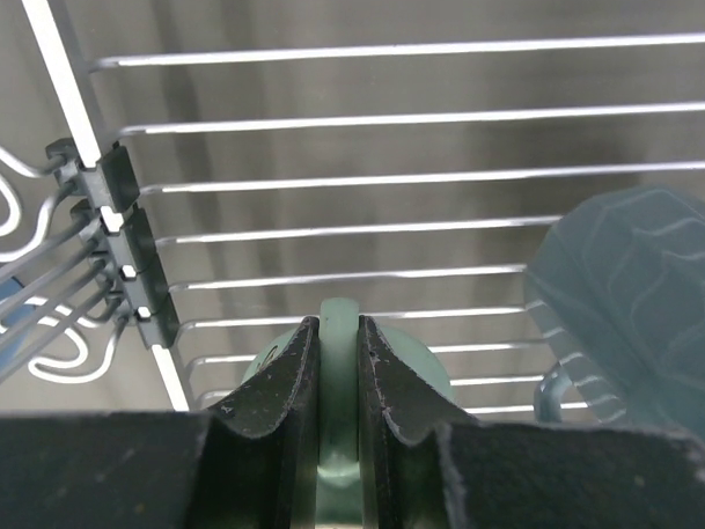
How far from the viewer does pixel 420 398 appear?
0.083m

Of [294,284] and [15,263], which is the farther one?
[294,284]

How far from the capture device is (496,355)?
0.954 feet

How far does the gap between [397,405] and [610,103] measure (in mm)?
198

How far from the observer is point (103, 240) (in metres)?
0.160

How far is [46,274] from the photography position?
0.553ft

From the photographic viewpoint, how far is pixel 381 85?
7.89 inches

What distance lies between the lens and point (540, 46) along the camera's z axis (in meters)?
0.173

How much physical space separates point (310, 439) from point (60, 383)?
274 millimetres

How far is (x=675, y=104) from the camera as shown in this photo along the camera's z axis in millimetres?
208

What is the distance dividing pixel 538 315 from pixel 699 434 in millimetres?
86

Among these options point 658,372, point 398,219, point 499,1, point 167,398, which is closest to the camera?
point 658,372

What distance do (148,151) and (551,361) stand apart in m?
0.269

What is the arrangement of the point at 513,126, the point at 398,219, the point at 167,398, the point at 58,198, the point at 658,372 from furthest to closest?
the point at 167,398 → the point at 398,219 → the point at 513,126 → the point at 58,198 → the point at 658,372

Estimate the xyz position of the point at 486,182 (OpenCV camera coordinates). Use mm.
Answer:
(68, -41, 228)

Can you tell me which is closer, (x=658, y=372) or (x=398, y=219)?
(x=658, y=372)

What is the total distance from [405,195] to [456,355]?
0.117 metres

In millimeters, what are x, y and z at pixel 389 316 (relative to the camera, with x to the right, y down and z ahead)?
(22, 31, 272)

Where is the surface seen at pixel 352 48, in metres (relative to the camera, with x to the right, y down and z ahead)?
(0.000, -0.084, 0.174)

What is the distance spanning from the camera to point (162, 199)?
0.226m

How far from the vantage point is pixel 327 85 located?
200mm
